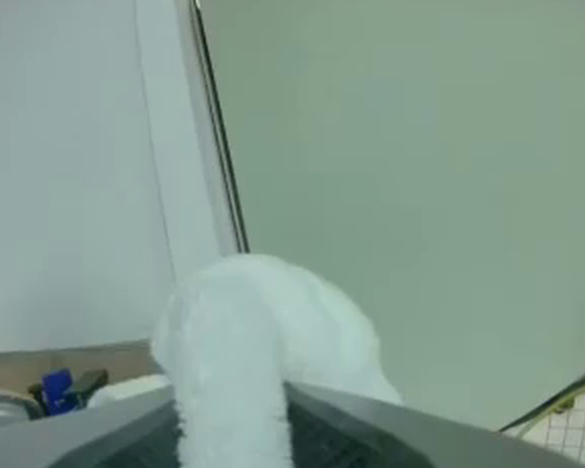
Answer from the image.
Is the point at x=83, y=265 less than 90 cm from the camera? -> Yes
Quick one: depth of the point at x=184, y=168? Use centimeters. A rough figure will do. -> Approximately 53 cm.
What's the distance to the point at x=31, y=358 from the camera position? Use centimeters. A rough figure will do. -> Around 49 cm.
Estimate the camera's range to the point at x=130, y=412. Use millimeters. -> It's roughly 76 mm from the lens.
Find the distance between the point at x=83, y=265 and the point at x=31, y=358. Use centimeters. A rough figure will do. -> My estimate is 26 cm.
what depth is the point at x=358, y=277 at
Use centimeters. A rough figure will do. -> The camera is 70 cm from the point at x=358, y=277.
